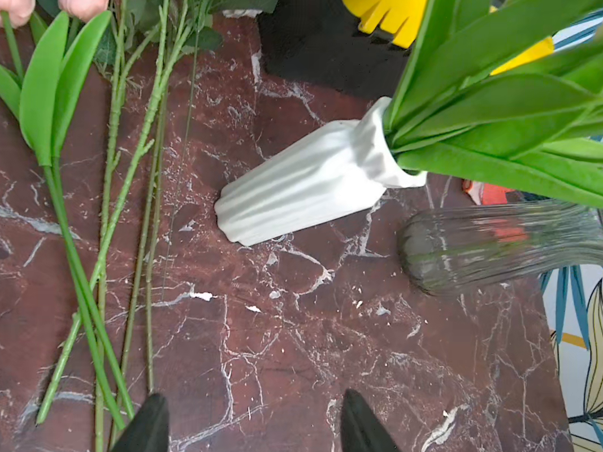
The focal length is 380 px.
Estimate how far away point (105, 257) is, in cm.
28.5
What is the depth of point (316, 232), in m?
0.421
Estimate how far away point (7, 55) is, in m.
0.288
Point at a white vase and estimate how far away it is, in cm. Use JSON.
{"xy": [330, 174], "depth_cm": 23.9}
